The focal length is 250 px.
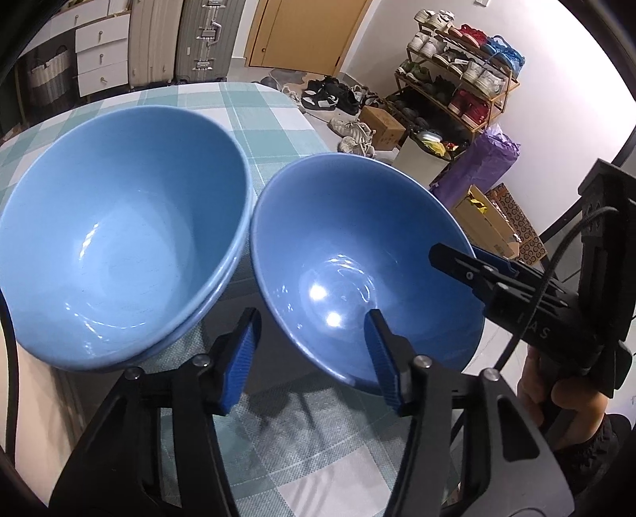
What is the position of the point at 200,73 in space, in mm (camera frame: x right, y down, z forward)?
(-806, -1277, 1297)

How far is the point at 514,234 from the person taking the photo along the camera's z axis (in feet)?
3.488

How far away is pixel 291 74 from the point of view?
2037 millimetres

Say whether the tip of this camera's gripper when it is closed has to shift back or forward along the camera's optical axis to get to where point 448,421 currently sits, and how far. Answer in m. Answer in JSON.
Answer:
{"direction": "back", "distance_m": 0.083}

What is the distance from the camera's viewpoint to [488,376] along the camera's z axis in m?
0.063

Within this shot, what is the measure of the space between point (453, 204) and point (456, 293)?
1559 mm

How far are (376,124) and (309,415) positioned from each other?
1764 millimetres

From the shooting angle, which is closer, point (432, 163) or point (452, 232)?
point (452, 232)

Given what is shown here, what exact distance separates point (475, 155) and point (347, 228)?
150.8 cm

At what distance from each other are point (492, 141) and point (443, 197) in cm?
55.1

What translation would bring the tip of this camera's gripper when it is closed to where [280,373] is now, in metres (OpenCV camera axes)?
(-0.025, 0.066, 0.050)

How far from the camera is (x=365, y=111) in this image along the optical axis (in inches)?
62.31

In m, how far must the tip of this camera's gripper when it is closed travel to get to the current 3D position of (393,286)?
0.106

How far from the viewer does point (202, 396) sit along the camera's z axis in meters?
0.062

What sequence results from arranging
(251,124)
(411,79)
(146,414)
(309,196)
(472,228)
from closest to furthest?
(146,414) → (309,196) → (251,124) → (472,228) → (411,79)

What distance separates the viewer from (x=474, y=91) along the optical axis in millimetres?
1103

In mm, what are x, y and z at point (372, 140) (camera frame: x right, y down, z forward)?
(436, -770, 1576)

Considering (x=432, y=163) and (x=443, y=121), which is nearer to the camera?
(x=432, y=163)

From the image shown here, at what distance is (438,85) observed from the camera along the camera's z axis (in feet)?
4.361

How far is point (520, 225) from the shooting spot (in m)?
1.252

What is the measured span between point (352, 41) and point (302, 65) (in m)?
0.626

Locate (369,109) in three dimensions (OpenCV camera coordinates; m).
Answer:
(0.437, -1.038, 1.558)

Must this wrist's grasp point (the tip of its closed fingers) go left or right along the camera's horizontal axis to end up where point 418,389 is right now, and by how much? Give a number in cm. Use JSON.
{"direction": "right", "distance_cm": 3.7}

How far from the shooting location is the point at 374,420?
0.581ft

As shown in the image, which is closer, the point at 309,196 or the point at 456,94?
the point at 309,196

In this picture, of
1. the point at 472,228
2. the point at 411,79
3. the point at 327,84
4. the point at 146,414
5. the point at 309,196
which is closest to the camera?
the point at 146,414

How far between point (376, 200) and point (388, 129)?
156.3 centimetres
